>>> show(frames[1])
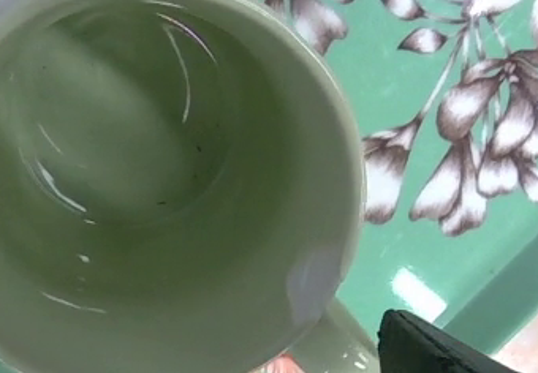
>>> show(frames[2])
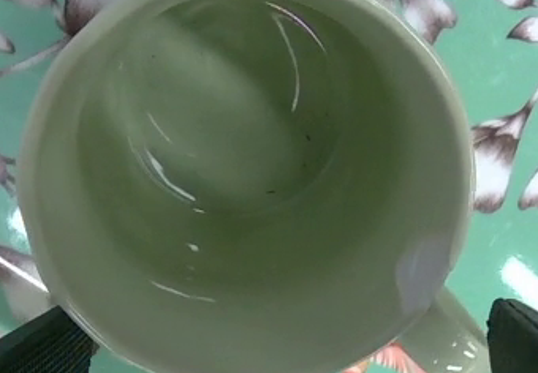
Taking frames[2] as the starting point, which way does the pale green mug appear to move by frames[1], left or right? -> Left
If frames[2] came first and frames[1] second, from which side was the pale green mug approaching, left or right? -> Right
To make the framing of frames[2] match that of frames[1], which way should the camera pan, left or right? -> Right
